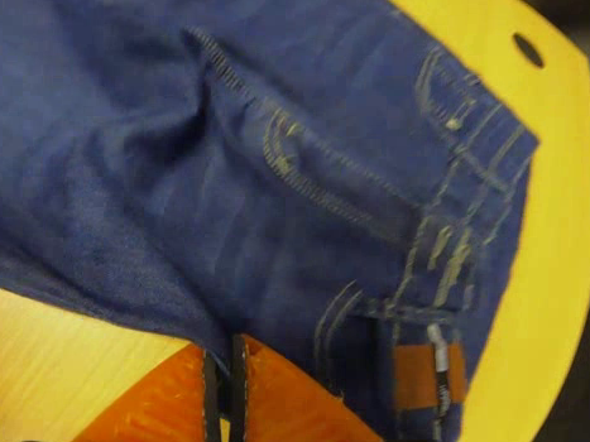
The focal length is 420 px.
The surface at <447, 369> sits 0.219 meters from the camera.
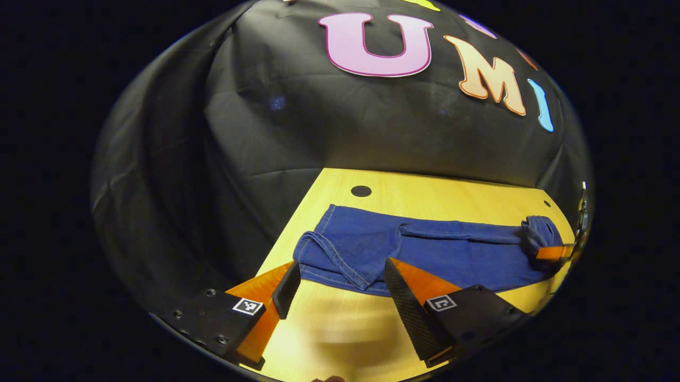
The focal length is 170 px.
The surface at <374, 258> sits 0.264 meters from the camera.
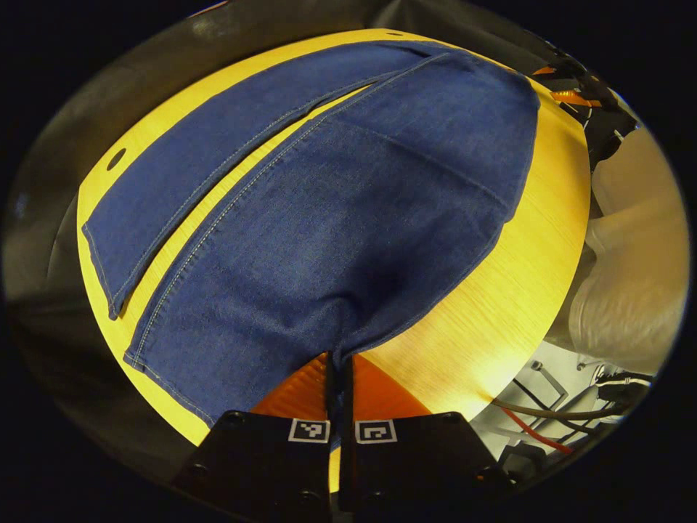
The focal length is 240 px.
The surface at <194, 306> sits 0.137 meters from the camera.
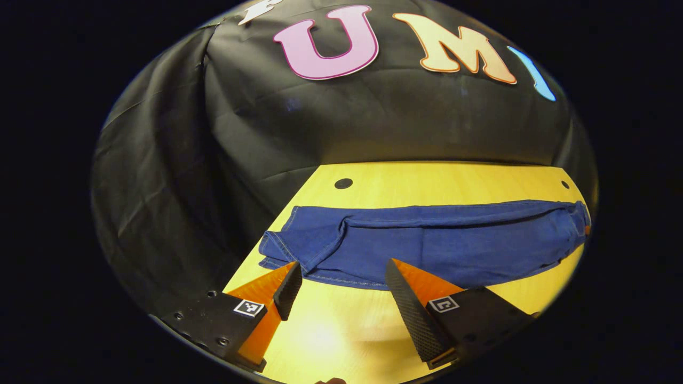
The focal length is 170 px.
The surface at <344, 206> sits 0.435 meters from the camera.
